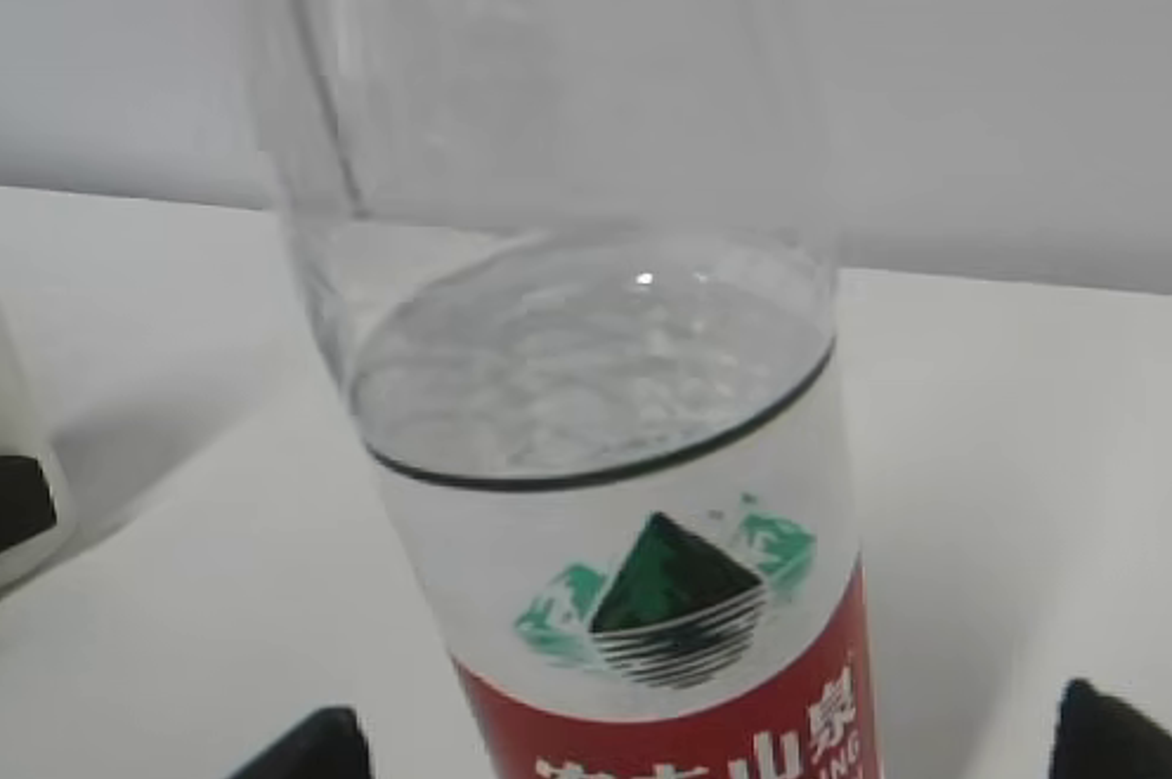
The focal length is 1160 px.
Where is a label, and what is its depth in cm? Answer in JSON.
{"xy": [655, 631], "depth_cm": 14.4}
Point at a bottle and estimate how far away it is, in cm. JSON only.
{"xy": [681, 756], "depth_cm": 15.7}
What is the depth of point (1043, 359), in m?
0.370
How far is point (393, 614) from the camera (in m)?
0.316
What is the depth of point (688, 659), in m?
0.147
